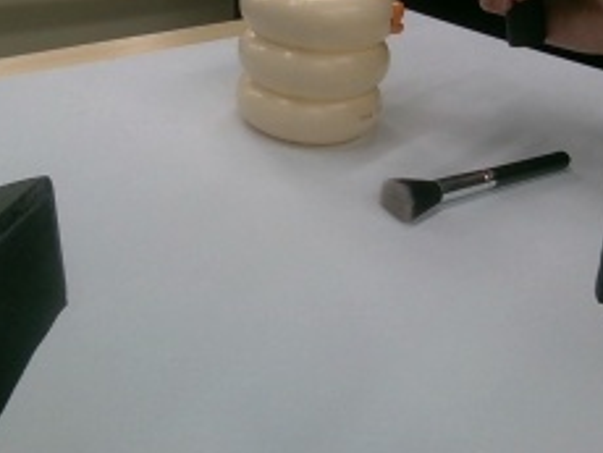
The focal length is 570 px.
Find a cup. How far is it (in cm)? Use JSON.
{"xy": [321, 19], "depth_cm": 33.3}
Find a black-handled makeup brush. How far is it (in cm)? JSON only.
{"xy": [412, 197], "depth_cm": 30.6}
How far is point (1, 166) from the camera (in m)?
0.327
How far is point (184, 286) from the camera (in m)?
0.252
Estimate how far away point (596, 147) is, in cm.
41.3
